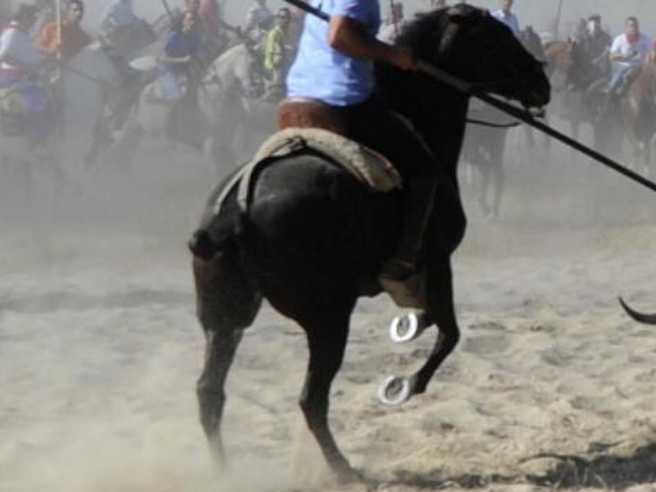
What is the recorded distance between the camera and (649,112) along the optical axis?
26.6 m

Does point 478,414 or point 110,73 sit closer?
point 478,414

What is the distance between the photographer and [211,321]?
7536 mm

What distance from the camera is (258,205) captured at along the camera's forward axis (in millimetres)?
7313

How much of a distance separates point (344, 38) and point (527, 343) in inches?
163

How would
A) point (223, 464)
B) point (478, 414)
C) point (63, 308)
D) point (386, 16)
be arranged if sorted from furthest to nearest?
point (386, 16)
point (63, 308)
point (478, 414)
point (223, 464)

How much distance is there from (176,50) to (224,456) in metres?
16.7

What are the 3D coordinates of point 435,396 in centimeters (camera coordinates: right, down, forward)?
(58, 82, 946)

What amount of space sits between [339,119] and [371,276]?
707 mm

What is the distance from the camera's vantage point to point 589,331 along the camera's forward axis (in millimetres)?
11425

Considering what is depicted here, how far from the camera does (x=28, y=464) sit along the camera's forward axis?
804cm

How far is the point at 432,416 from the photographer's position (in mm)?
8895

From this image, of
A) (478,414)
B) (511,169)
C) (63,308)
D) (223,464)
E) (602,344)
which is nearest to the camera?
(223,464)

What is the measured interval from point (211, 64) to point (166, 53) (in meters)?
0.67

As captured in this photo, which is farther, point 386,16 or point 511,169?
point 386,16

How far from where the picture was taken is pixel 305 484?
755 cm

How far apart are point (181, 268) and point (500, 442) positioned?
798cm

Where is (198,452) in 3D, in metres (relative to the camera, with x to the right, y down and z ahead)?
(-0.59, 0.95, 8.14)

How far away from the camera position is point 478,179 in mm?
24360

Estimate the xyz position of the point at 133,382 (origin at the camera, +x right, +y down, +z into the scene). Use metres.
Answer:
(-1.12, 0.79, 10.26)

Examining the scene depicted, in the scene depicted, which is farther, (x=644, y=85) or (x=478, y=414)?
(x=644, y=85)

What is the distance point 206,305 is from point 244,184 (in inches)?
22.2

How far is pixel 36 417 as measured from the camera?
9.31 meters
